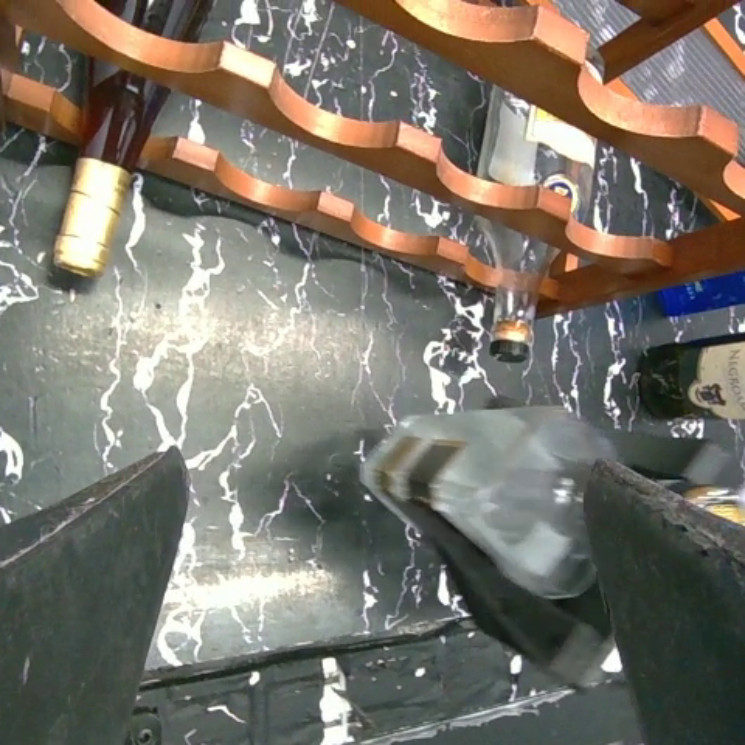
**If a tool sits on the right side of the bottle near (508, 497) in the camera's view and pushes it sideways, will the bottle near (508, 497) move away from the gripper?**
no

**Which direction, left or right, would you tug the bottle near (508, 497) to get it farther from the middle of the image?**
right

